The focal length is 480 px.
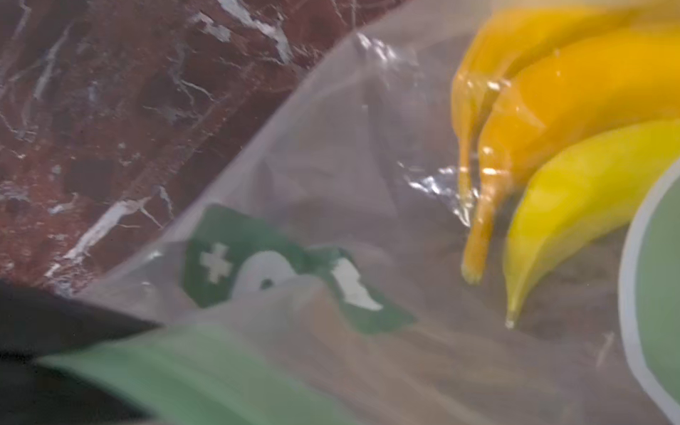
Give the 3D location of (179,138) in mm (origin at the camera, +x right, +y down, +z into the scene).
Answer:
(-75, -34, 266)

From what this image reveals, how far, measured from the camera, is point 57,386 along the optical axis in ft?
0.252

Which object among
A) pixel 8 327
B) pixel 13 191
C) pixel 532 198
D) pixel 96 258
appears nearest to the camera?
pixel 8 327

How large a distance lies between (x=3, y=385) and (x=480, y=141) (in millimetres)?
130

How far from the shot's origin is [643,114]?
0.122 metres

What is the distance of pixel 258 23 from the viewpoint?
11.13 inches

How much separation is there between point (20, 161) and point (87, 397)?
267 millimetres

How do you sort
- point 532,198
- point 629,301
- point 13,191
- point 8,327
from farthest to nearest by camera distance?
point 13,191
point 532,198
point 629,301
point 8,327

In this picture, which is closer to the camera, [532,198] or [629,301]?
[629,301]

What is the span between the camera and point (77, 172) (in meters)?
0.285

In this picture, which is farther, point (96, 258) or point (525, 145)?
point (96, 258)

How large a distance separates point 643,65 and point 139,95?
0.256m

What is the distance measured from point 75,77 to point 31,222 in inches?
3.48

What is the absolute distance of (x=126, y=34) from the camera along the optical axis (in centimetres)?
32.4

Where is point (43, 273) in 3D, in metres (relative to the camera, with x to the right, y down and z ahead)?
(-0.131, 0.027, 0.262)

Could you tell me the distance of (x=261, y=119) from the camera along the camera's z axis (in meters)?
0.250

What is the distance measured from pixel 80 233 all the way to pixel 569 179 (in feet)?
0.750

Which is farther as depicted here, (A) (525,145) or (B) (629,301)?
(A) (525,145)

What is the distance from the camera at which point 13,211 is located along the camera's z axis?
290 mm

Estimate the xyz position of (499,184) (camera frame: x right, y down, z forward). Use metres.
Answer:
(0.054, -0.009, 0.153)

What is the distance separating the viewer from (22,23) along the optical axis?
37.3 cm

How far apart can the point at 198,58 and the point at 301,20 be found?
61mm

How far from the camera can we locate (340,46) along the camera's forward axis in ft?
0.817
